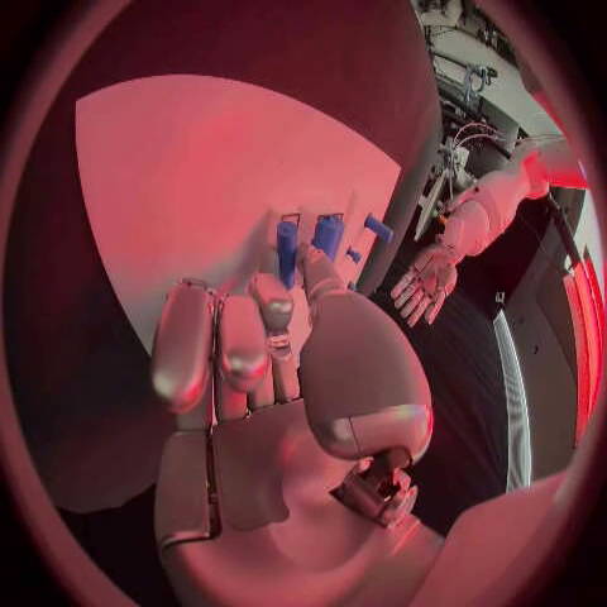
Subtracting the depth of the board at pixel (190,178) from that of pixel (275,195) gives 4.8 cm.
A string stretched from pixel (189,226) to the board at pixel (190,178) would measure 2.3 cm.
The camera sees pixel (304,154) at a depth of 11.9 cm.
Relative to the camera, pixel (189,226) sits at a depth of 8.8 cm.
Pixel (242,147) and pixel (387,186) differ in depth, and the closer of them is pixel (242,147).
Measured in 3D, the distance from pixel (177,144) to pixel (387,186) is 30.8 cm.
The distance between the lens and pixel (233,124) is 7.4 cm.
